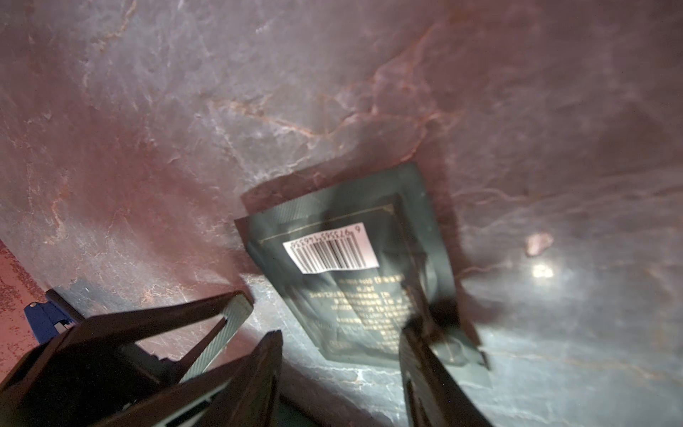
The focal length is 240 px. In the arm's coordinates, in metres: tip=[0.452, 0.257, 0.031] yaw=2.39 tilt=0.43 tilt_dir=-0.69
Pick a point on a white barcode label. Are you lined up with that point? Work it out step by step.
White barcode label: pixel (340, 248)
Spot straight below the gripper: (353, 314)
Error right in the image ≈ -0.007 m
Error up in the image ≈ 0.033 m
Image right, in the arm's axes = (cos(yaw), sin(yaw)) = (cos(2.39), sin(2.39)) = (-0.731, 0.683)
Image up, in the arm's axes = (-sin(yaw), cos(yaw)) = (-0.683, -0.731)
Move = error right × image right + error up × image up = -0.007 × (-0.731, 0.683) + 0.033 × (-0.683, -0.731) = (-0.017, -0.029) m
Goal = tip + move = (0.452, 0.257) + (-0.017, -0.029) = (0.435, 0.228) m
Length of the move = √((-0.017)² + (-0.029)²) = 0.034 m
Lined up (within 0.02 m)? 0.034 ≥ 0.02, so no
